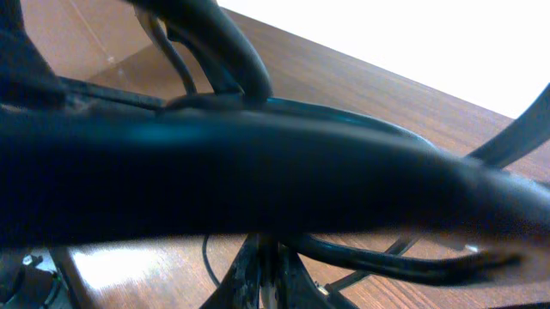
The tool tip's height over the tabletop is 337 millimetres.
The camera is 432 millimetres above the tabletop.
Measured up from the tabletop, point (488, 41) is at 128 millimetres.
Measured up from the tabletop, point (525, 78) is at 85 millimetres.
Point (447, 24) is 139 millimetres above the tabletop.
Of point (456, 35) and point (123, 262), point (456, 35) is higher.
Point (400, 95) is 0 millimetres above the tabletop.
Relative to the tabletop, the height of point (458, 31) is 133 millimetres.
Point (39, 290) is 52 millimetres above the tabletop.
